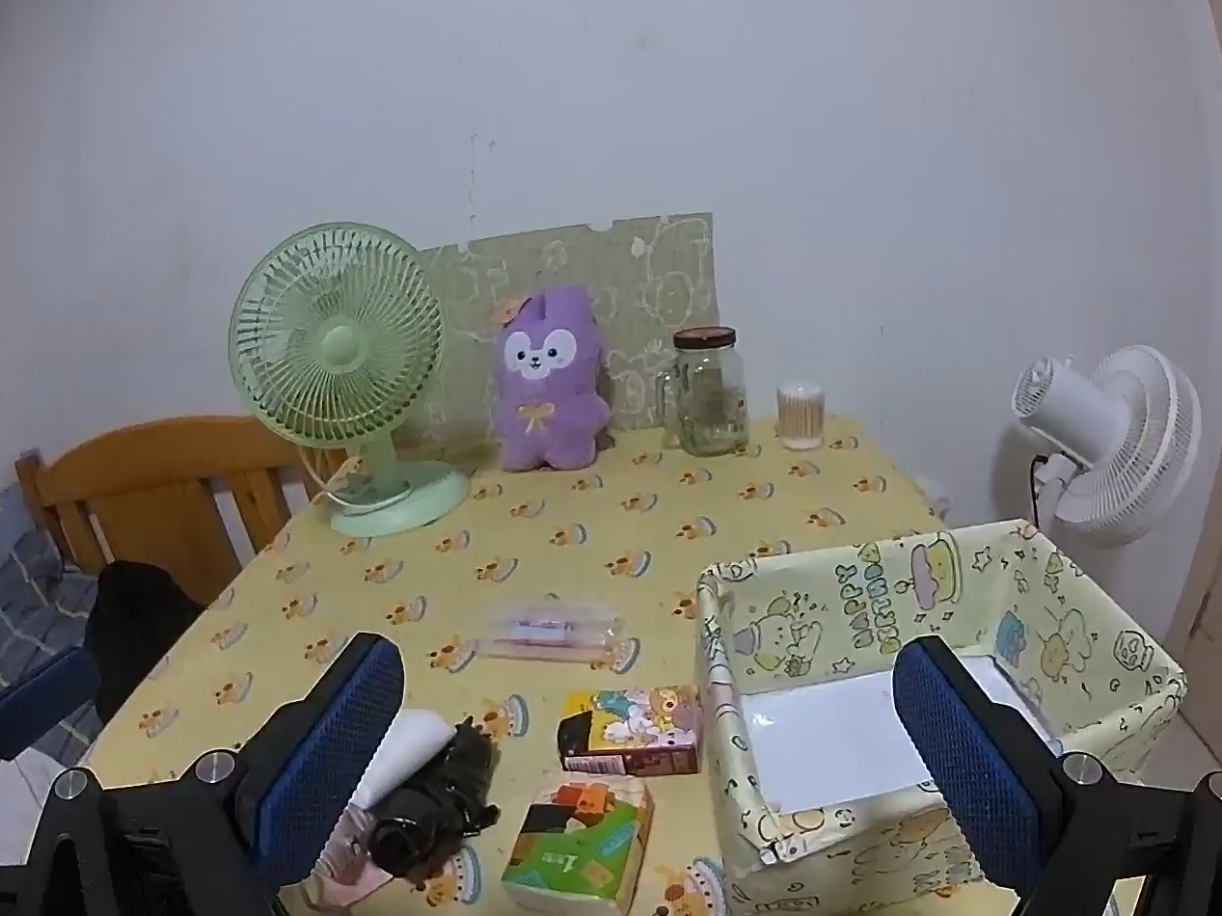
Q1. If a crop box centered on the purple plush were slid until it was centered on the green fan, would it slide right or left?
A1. Left.

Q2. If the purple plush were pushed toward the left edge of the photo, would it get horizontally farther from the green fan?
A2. No.

